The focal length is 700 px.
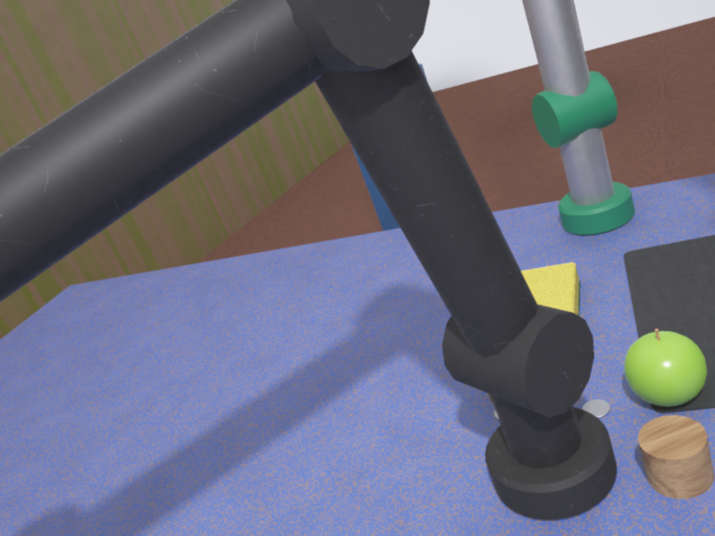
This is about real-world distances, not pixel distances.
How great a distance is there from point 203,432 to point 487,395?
32.6 centimetres

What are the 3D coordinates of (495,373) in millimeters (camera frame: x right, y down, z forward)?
(94, 72, 472)

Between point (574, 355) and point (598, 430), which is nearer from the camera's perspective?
point (574, 355)

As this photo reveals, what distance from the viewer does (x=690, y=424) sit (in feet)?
1.633

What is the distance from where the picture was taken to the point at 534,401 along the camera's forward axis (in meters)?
0.459

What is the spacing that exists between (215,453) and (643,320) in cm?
45.7

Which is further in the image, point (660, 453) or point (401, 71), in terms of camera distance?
point (660, 453)

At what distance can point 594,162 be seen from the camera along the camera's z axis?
843 mm

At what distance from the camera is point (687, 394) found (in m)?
0.544

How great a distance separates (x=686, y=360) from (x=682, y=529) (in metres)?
0.131

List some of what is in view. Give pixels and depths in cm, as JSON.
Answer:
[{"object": "coin", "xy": [597, 407], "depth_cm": 59.7}, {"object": "cylinder", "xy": [677, 456], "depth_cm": 47.7}]

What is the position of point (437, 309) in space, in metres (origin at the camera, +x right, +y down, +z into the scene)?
(0.097, 0.050, 0.844)

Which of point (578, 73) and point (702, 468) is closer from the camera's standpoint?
point (702, 468)

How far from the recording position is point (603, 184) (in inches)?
33.75

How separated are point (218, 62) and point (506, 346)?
0.850 ft

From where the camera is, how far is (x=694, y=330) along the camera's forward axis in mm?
641

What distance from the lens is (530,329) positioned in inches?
18.02

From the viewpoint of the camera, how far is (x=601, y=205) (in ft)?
2.807
